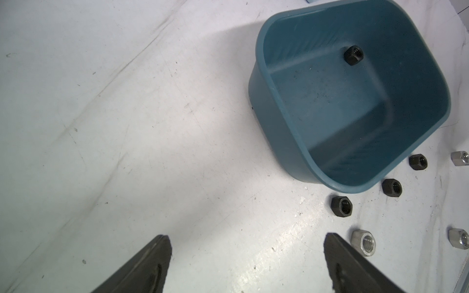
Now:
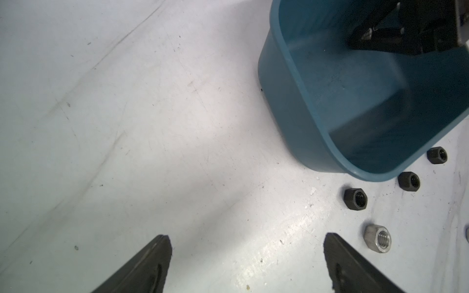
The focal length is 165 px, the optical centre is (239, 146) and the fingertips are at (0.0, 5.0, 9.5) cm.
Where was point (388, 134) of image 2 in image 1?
[371, 144]
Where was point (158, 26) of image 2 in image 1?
[156, 53]
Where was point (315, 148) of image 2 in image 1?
[299, 163]
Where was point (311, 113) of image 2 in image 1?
[292, 135]
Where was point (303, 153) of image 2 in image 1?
[291, 167]
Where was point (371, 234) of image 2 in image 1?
[357, 239]
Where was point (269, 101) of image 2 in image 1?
[259, 119]
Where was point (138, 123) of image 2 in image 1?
[139, 144]
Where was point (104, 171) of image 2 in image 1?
[109, 190]
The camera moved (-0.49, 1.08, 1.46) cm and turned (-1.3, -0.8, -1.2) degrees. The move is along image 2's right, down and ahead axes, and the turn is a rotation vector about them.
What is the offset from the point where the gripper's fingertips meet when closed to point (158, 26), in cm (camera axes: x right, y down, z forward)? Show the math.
Same point in image 1: (156, 53)
Lens distortion: small
Without the rotation = (156, 53) rotated by (1.3, 0.8, 1.2) degrees = (160, 47)
Parallax in y = 47 − 26 = 21 px
Pixels from centre = 47 − 146 = -99 px
Depth = (focal length × move down − pixels from centre × move ahead) ÷ parallax = (165 × 1.08 − (-99) × 1.46) ÷ 21 = (178.2 − (-144.54)) ÷ 21 = 322.74 ÷ 21 = 15.4 cm
Right of the camera ≈ -7.7 cm
Down from the camera ≈ -10.6 cm
From the fingertips = (right, down, depth) − fingertips = (-7.7, -10.6, 15.4) − (0.0, 5.0, 9.5) = (-7.7, -15.6, 5.9) cm
Is that point where the fingertips would close? no
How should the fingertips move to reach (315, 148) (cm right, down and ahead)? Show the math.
Same point in image 1: (299, 163)
Lens distortion: small
Without the rotation = (299, 163) rotated by (1.3, 0.8, 1.2) degrees = (301, 161)
Parallax in x = 301 − 315 = -14 px
Pixels from centre = 301 − 239 = 62 px
Depth = (focal length × move right − pixels from centre × move ahead) ÷ parallax = (165 × (-0.49) − 62 × 1.46) ÷ (-14) = (-80.85 − 90.52) ÷ (-14) = -171.37 ÷ (-14) = 12.2 cm
Right of the camera = (x − centre x) × depth ÷ focal length = (315 − 239) × 12.2 ÷ 165 = 5.6 cm
Down from the camera = (y − centre y) × depth ÷ focal length = (148 − 146) × 12.2 ÷ 165 = 0.1 cm
From the fingertips = (right, down, depth) − fingertips = (5.6, 0.1, 12.2) − (0.0, 5.0, 9.5) = (5.6, -4.9, 2.7) cm
Is that point where the fingertips would close? no
